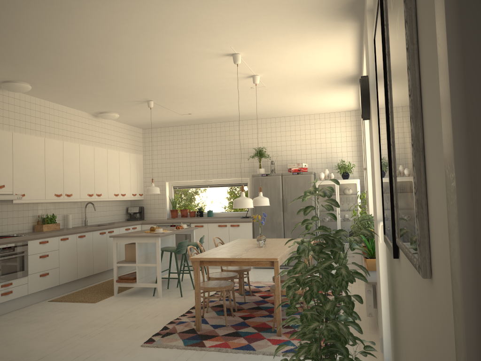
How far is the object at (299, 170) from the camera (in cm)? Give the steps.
Edges: (288, 170), (307, 169)
Actual size ≈ 37.2 cm
Size in the image = √((307 − 288)² + (170 − 169)²) = 19 px
Focal length ≈ 420 px
Distance from the camera = focal length × actual size ÷ size in the image = 420 × 37.2 ÷ 19 = 822.3 cm
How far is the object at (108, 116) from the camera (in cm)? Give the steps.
Edges: (98, 114), (119, 116)
Actual size ≈ 36.6 cm
Size in the image = √((119 − 98)² + (116 − 114)²) = 21 px
Distance from the camera = focal length × actual size ÷ size in the image = 420 × 36.6 ÷ 21 = 732.0 cm
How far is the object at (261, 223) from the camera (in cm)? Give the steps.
Edges: (262, 213), (262, 246)
Actual size ≈ 41.1 cm
Size in the image = 246 − 213 = 33 px
Distance from the camera = focal length × actual size ÷ size in the image = 420 × 41.1 ÷ 33 = 523.1 cm
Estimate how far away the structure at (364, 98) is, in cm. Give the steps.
Edges: (363, 75), (366, 120)
Actual size ≈ 37.4 cm
Size in the image = √((366 − 363)² + (120 − 75)²) = 45 px
Distance from the camera = focal length × actual size ÷ size in the image = 420 × 37.4 ÷ 45 = 349.1 cm
